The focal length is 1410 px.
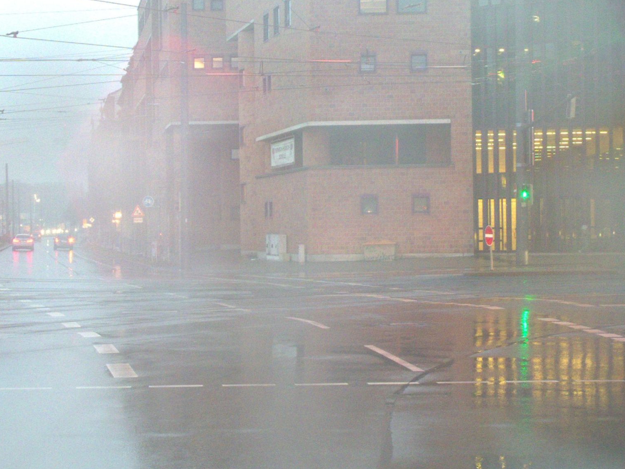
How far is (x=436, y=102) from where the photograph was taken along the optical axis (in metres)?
66.0

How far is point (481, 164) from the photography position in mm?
65810

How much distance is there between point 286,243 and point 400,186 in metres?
8.25

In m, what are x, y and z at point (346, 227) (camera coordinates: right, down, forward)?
(1.60, -0.32, 66.34)

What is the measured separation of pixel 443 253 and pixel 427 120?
20.5 feet

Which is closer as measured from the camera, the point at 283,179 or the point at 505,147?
the point at 505,147

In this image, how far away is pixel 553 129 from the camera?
6428 cm

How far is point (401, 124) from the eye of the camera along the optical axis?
66.9 m

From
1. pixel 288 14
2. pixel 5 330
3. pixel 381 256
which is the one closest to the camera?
pixel 5 330

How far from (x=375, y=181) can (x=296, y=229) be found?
7.06 meters

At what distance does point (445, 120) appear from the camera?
217 feet

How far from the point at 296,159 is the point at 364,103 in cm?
698

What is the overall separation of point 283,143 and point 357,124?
35.6 feet

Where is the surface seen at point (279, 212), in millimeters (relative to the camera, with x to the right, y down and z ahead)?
(-1803, -1167, 76222)

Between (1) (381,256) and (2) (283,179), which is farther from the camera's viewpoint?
(2) (283,179)

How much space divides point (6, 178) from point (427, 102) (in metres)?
20.3

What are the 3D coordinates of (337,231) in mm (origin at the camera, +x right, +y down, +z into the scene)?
(1158, -132, 66378)

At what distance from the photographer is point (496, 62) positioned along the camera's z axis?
6607cm

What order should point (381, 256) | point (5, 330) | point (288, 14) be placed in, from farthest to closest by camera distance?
point (288, 14), point (381, 256), point (5, 330)

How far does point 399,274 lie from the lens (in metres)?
66.3

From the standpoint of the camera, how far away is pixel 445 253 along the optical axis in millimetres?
66045

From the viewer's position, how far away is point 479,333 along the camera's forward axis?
66.0 m

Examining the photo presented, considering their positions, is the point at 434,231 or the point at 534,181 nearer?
the point at 534,181
